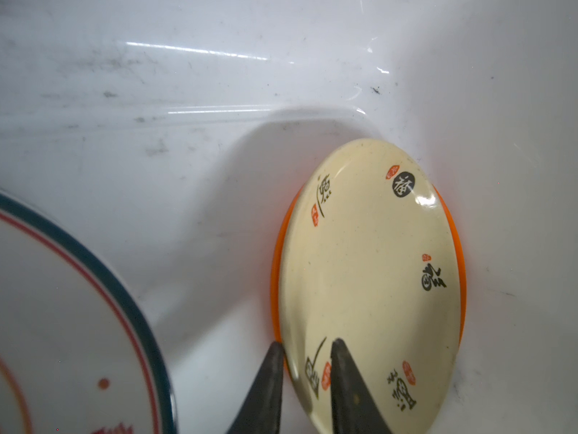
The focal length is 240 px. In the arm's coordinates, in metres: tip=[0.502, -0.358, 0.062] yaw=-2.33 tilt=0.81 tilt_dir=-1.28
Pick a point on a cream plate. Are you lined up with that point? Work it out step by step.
Cream plate: pixel (370, 277)
Where the gripper would land if it went straight down: (296, 347)
Gap right in the picture ≈ 0.056 m
Gap up in the picture ≈ 0.024 m
Picture right, in the arm's axes = (cos(yaw), sin(yaw)) = (cos(-2.33), sin(-2.33)) = (-0.688, -0.725)
Picture up, in the arm's axes = (-sin(yaw), cos(yaw)) = (0.725, -0.688)
Move = gap right × picture right + gap up × picture up = 0.056 × (-0.688, -0.725) + 0.024 × (0.725, -0.688) = (-0.021, -0.057) m
Goal = tip + move = (0.502, -0.358) + (-0.021, -0.057) = (0.481, -0.415) m
Length of the move = √((-0.021)² + (-0.057)²) = 0.061 m
Lined up (within 0.02 m)? 0.061 ≥ 0.02, so no
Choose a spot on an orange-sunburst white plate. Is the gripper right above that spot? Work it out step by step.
Orange-sunburst white plate: pixel (64, 368)
Where the gripper would land if it went straight down: (296, 347)
Gap right in the picture ≈ -0.074 m
Gap up in the picture ≈ 0.001 m
Picture right, in the arm's axes = (cos(yaw), sin(yaw)) = (cos(-2.33), sin(-2.33)) = (-0.688, -0.725)
Picture up, in the arm's axes = (-sin(yaw), cos(yaw)) = (0.725, -0.688)
Move = gap right × picture right + gap up × picture up = -0.074 × (-0.688, -0.725) + 0.001 × (0.725, -0.688) = (0.052, 0.053) m
Goal = tip + move = (0.502, -0.358) + (0.052, 0.053) = (0.554, -0.305) m
Length of the move = √(0.052² + 0.053²) = 0.074 m
Lined up (within 0.02 m)? 0.074 ≥ 0.02, so no
